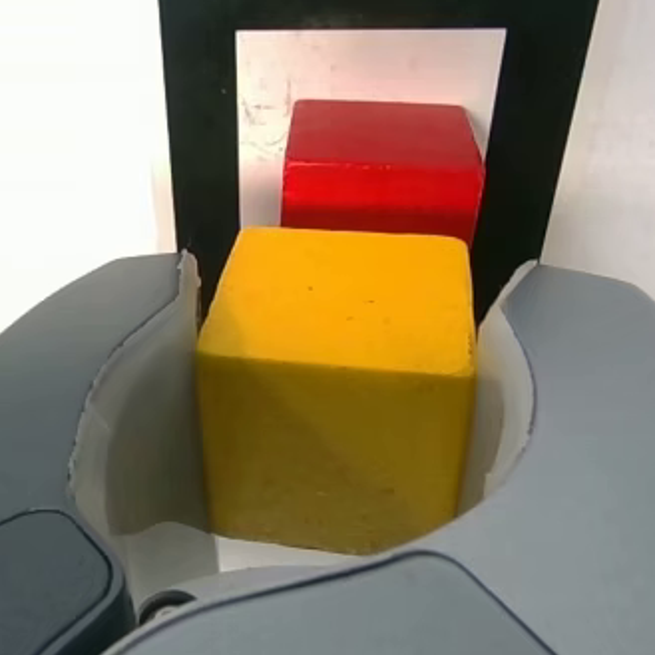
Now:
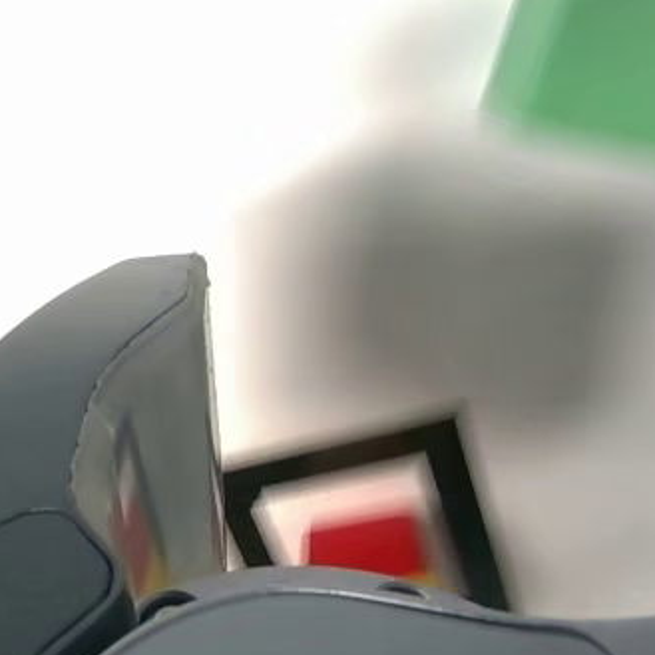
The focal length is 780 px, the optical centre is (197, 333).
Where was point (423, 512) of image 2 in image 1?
[483, 115]
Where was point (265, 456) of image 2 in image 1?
out of view
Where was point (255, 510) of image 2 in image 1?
[242, 45]
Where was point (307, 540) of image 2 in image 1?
[299, 122]
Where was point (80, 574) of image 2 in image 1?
on the gripper
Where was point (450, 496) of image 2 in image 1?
[537, 98]
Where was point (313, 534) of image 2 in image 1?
[312, 113]
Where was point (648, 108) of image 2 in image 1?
out of view
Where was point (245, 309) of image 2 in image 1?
out of view
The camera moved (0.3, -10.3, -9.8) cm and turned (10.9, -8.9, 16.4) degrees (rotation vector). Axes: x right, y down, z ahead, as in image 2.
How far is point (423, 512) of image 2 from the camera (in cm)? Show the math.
In image 1: (483, 115)
Lens distortion: small
With the camera's turn undone = (483, 115) rotated by (-10.9, 8.9, -16.4) degrees = (556, 168)
Shift in y = 168 - 512 = -344 px
Pixels from centre = 168 - 333 = -165 px
Depth = (focal length * move down - pixels from centre * move ahead) / shift = (780 * (-10.3) - (-165) * (-9.8)) / (-344) = (-8034 - 1617) / (-344) = -9651 / (-344) = 28.1 cm
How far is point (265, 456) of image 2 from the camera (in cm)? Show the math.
In image 1: out of view, so can't triangulate
Depth by eye ~ 27.8 cm
